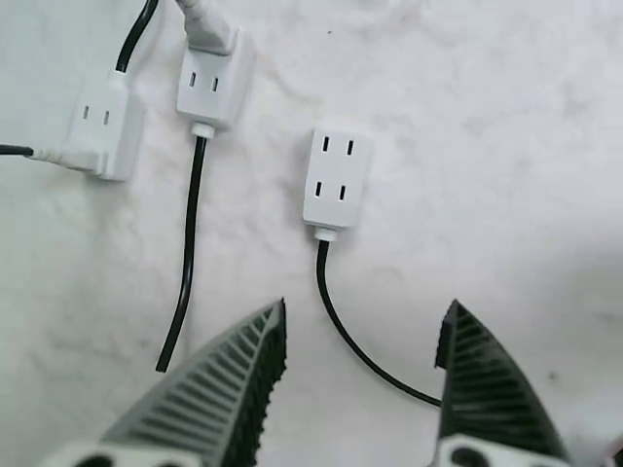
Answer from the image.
distance from camera to the white outlet socket at [336, 178]: 21.2 cm
camera depth of the worktop at [506, 118]: 20.5 cm
lens-to-spot at pixel [474, 116] distance: 20.6 cm
direct distance the white outlet socket at [336, 178]–the spot at pixel [113, 166]: 11.0 cm
sensor-to-spot at pixel [530, 331] distance: 21.8 cm
